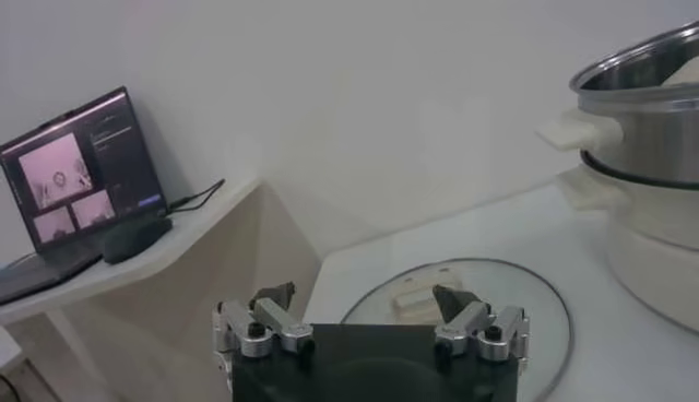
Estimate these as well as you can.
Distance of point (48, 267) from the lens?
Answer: The camera is 56.5 centimetres from point (48, 267).
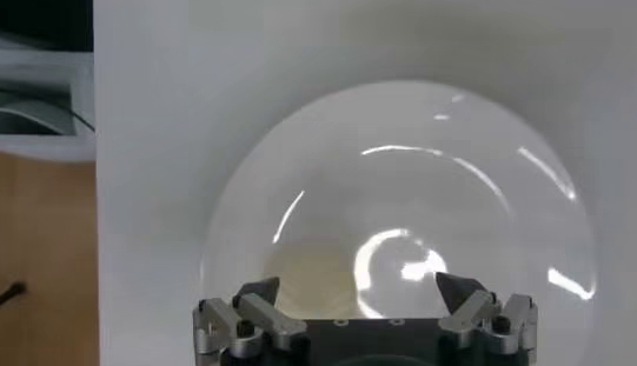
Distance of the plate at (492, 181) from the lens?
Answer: The camera is 30.6 centimetres from the plate at (492, 181).
